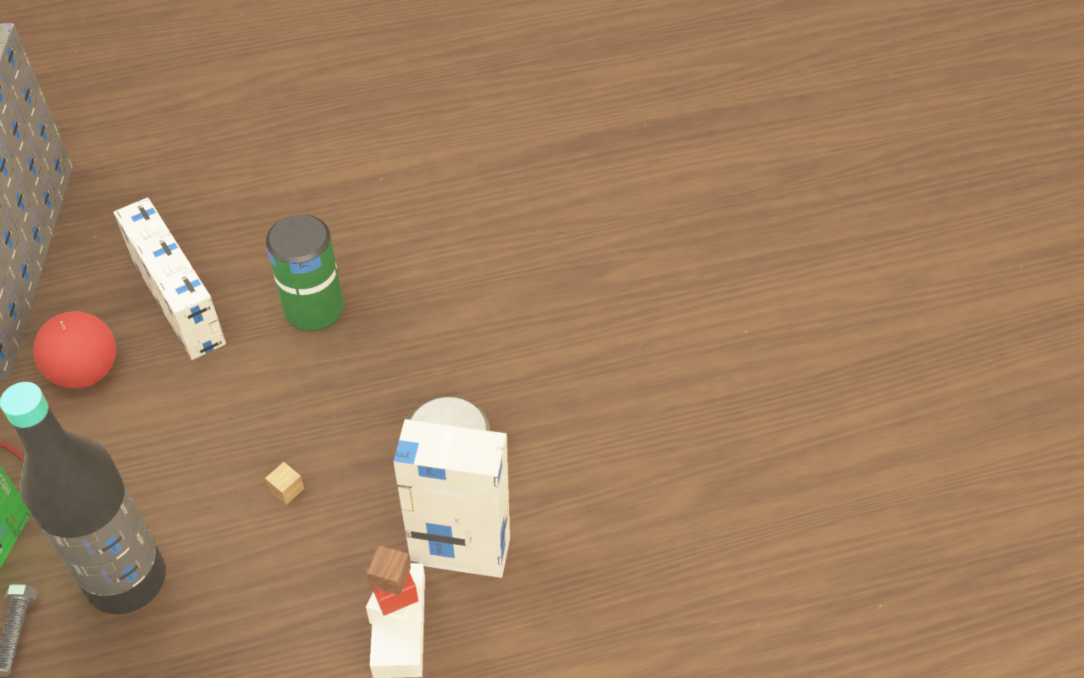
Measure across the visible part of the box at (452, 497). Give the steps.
Real size ~ 9.7 cm
Edge pixels: (399, 490), (508, 506)
Apparent size = sqrt((508 - 399)**2 + (506 - 490)**2) = 110 px
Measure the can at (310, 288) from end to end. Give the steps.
Real size ~ 13.0 cm
Edge pixels: (292, 215), (320, 329)
Apparent size = sqrt((320 - 292)**2 + (329 - 215)**2) = 117 px
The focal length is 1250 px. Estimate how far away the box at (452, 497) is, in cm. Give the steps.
Distance = focal length * real size / apparent size = 1250 * 9.7 / 110 = 110.2 cm
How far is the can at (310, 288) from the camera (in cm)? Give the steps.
Distance = focal length * real size / apparent size = 1250 * 13.0 / 117 = 138.9 cm
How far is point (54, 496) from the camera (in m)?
1.002
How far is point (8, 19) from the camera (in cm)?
167.0
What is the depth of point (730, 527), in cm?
121.9
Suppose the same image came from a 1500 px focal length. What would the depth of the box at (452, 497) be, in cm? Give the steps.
Distance = focal length * real size / apparent size = 1500 * 9.7 / 110 = 132.3 cm
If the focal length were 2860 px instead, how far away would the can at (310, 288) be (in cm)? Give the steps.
Distance = focal length * real size / apparent size = 2860 * 13.0 / 117 = 317.8 cm
